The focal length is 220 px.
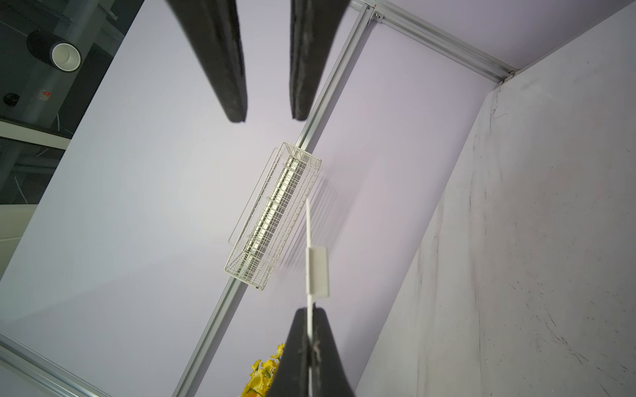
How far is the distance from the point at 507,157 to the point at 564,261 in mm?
227

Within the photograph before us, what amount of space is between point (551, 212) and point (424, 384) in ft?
1.02

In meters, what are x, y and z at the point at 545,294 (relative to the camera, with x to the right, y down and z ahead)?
(0.277, 0.111, 0.265)

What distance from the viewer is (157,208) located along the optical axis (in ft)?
1.98

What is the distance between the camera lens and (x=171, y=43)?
62.2 centimetres

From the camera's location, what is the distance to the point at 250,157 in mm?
608

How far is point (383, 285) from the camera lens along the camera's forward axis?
0.59 metres

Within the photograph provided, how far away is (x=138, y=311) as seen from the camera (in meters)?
0.59

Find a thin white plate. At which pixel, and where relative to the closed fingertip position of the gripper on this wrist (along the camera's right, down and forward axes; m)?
(317, 271), offset (0.002, -0.024, -0.011)

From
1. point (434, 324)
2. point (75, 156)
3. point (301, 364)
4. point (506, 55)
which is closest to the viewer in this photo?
point (301, 364)

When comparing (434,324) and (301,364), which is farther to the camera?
(434,324)

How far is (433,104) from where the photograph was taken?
2.017ft

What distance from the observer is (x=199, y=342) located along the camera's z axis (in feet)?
1.84

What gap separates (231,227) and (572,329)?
61.4cm

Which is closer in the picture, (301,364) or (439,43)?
(301,364)

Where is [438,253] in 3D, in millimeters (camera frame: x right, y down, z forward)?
(276, 119, 490)

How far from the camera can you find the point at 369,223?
600mm

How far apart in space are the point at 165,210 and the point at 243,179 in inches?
8.75
